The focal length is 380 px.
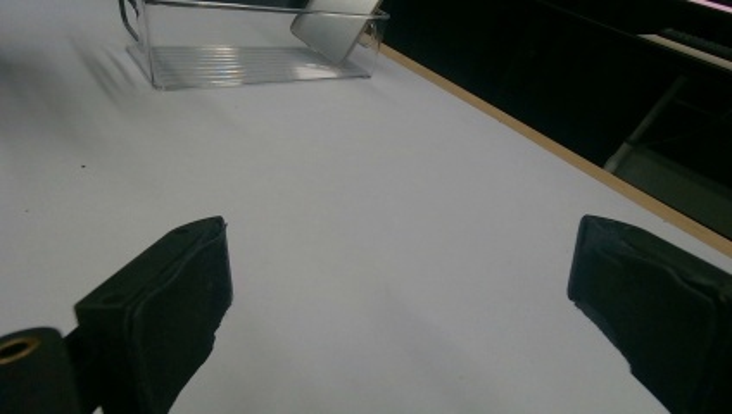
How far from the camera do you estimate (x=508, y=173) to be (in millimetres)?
363

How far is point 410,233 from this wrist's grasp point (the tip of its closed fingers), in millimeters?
147

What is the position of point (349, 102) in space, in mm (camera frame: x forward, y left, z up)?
(396, 16, 110)

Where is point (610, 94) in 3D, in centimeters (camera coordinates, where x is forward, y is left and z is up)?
(162.6, -107.0, 49.3)

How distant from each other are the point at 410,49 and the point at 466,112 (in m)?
1.267

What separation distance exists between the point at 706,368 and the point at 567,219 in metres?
0.288

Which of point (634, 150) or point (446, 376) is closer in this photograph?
point (446, 376)

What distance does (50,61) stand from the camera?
12.24 inches

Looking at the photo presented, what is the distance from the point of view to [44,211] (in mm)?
196

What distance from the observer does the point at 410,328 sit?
198 millimetres

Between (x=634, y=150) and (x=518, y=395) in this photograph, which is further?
(x=634, y=150)

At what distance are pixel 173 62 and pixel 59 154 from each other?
0.157 m

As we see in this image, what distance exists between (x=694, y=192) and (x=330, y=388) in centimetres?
173.1

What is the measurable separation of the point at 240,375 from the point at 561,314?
7.53 inches

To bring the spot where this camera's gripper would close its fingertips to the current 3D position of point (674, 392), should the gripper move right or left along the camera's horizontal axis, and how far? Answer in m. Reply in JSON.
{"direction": "right", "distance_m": 0.046}

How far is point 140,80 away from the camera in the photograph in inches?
12.75

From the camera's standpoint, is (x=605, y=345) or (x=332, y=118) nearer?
(x=605, y=345)

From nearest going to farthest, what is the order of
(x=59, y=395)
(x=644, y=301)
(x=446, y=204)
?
(x=59, y=395), (x=644, y=301), (x=446, y=204)

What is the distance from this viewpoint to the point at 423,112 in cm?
42.4

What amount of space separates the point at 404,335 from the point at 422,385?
0.085ft

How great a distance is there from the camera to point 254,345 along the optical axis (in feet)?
0.555

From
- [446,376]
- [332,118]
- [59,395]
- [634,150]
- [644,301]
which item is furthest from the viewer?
[634,150]

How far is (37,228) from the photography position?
0.187 metres

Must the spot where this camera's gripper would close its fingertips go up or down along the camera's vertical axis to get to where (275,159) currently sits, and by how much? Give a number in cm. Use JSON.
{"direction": "up", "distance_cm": 4.2}

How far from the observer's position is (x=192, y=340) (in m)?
0.070

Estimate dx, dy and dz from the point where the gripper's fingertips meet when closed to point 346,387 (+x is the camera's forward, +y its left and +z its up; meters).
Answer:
(0.053, 0.017, -0.073)

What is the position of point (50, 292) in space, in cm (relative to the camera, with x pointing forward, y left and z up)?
(16.4, 13.9, -3.8)
